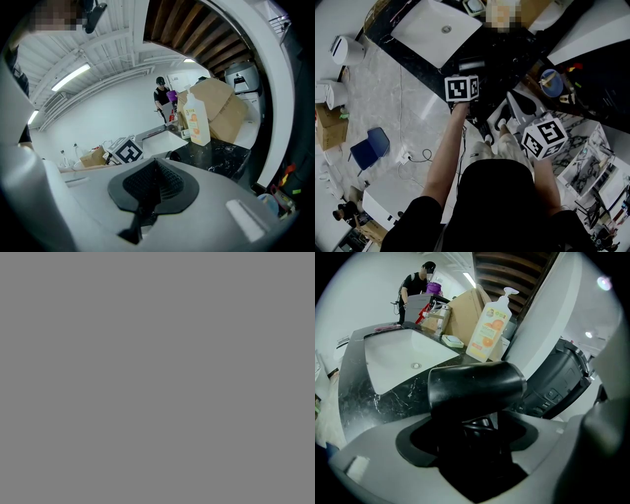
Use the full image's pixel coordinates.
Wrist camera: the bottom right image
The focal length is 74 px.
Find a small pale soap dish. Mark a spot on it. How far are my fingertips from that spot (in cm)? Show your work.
Where the fingertips would meet: at (476, 411), depth ≈ 11.0 cm
Small pale soap dish: at (452, 341), depth ≈ 33.0 cm
Ahead = object depth − fingertip depth = 33.0 − 11.0 = 22.0 cm
Right of the fingertips ≈ -9.4 cm
Down from the fingertips ≈ -22.5 cm
Distance = √(ahead² + right² + down²) = √(22.0² + (-9.4)² + (-22.5)²) = 32.8 cm
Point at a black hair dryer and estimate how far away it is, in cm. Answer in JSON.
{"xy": [475, 387], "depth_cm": 7.1}
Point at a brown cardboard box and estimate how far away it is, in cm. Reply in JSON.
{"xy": [465, 313], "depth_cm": 29.8}
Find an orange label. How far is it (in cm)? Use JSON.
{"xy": [487, 330], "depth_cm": 23.5}
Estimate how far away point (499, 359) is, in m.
0.889
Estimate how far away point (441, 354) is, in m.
0.320
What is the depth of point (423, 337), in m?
0.348
